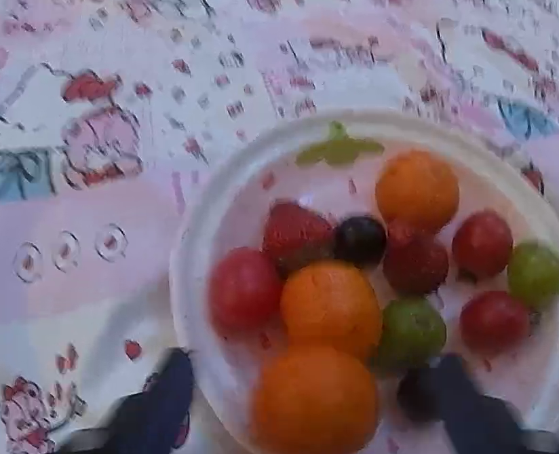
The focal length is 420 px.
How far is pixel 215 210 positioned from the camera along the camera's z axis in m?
0.19

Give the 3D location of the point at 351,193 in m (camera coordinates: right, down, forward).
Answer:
(0.038, -0.018, 0.219)

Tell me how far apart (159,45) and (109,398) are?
0.23 m

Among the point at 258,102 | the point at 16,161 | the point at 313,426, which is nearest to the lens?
the point at 313,426

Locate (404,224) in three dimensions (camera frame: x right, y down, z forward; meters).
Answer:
(0.060, -0.001, 0.194)

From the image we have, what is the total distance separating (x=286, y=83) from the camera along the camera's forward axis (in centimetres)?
24.7

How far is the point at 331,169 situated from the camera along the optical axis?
0.726 ft

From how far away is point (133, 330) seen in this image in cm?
16.7

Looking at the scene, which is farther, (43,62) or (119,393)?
(43,62)

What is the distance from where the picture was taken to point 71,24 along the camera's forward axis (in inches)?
11.09

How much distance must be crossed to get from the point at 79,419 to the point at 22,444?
3.2 cm

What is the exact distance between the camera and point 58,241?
0.18m

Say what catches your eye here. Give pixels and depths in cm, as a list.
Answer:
- big orange (315,406): 11.5 cm
- plate (201,289): 16.6 cm

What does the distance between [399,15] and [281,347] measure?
0.29 m

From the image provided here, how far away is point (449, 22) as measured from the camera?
312mm

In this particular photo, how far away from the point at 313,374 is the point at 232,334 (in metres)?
0.05

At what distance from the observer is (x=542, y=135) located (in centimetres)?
23.7

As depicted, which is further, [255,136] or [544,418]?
[255,136]
